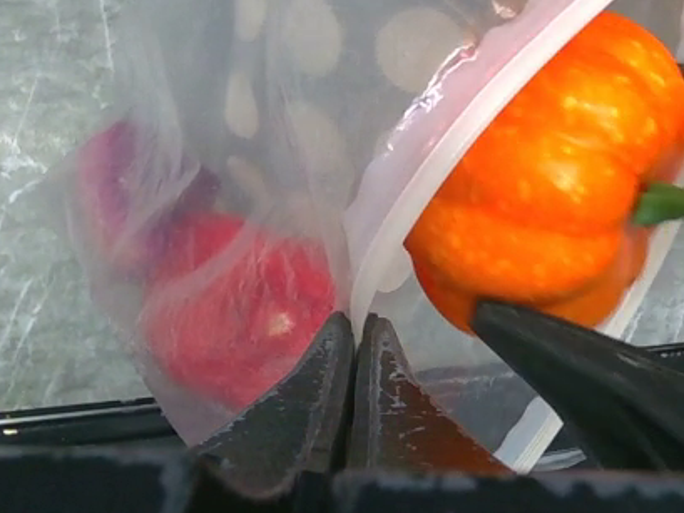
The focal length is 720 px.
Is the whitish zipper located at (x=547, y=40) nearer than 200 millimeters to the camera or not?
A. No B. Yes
B. Yes
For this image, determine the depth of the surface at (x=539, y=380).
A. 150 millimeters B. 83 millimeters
A. 150 millimeters
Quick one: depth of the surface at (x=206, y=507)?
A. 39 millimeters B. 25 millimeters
A. 39 millimeters
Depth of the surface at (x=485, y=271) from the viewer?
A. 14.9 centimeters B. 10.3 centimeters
A. 14.9 centimeters
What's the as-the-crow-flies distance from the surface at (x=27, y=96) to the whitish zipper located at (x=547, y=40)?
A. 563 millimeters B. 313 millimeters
B. 313 millimeters
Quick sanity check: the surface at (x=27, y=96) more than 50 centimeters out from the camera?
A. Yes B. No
B. No
